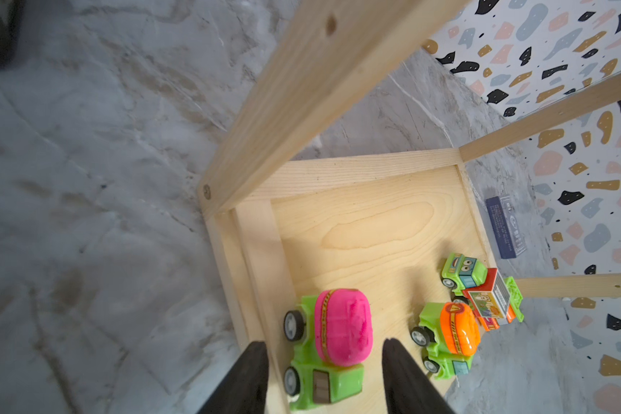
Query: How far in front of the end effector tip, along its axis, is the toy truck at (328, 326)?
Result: around 1.0 centimeters
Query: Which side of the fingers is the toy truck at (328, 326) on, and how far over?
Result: 0.1 centimeters right
